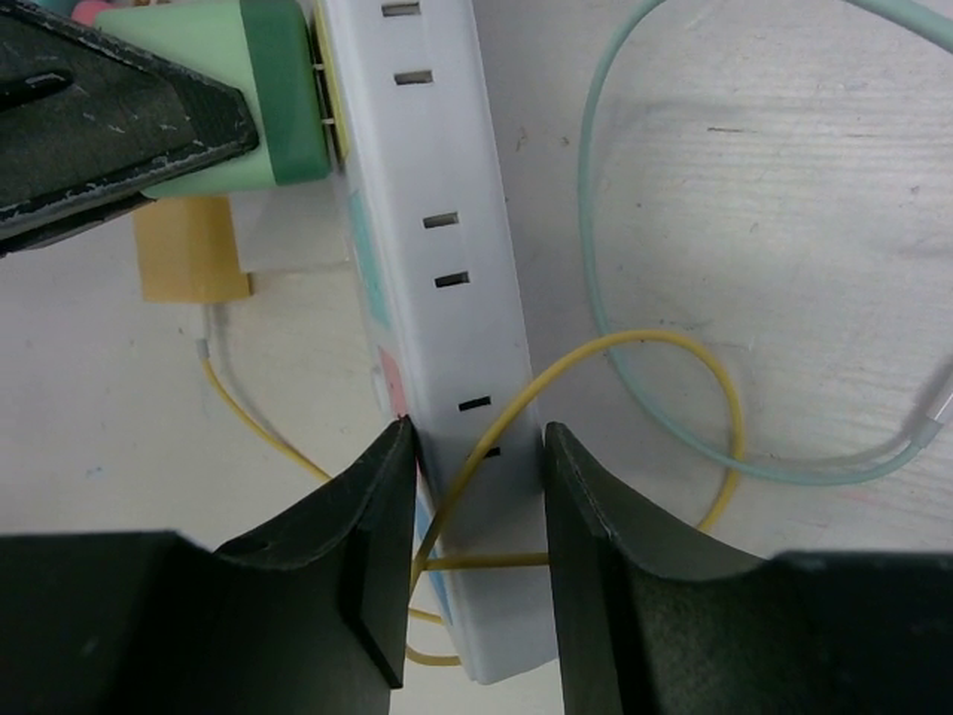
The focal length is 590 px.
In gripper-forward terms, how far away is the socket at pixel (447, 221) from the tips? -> About 2.5 cm, forward only.
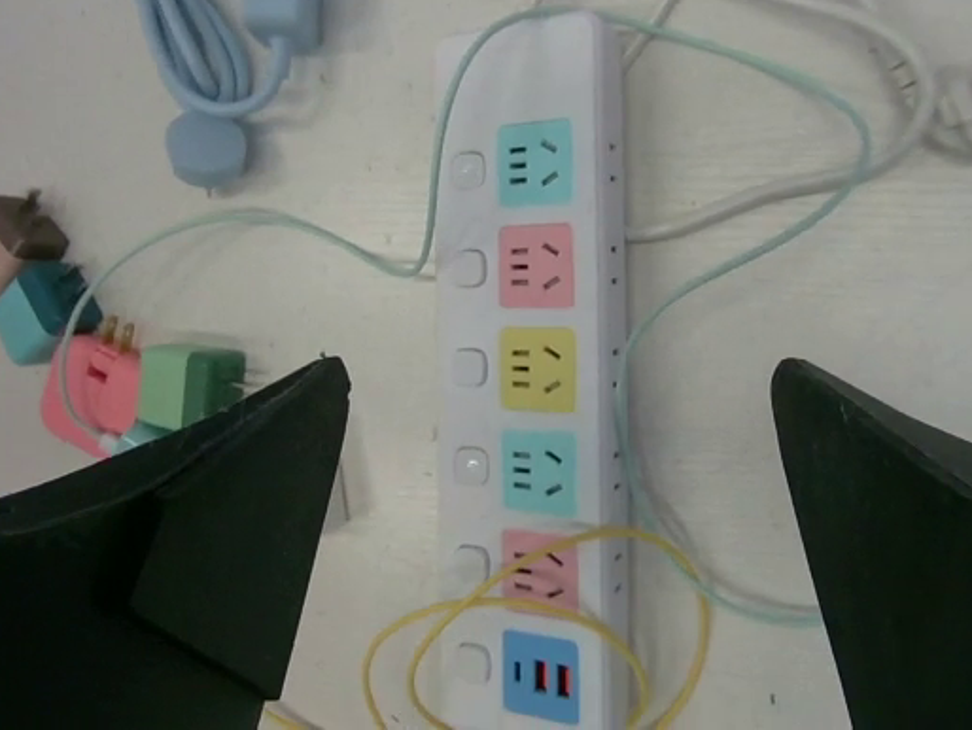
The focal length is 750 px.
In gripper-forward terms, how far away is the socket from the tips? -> About 11.8 cm, forward only.
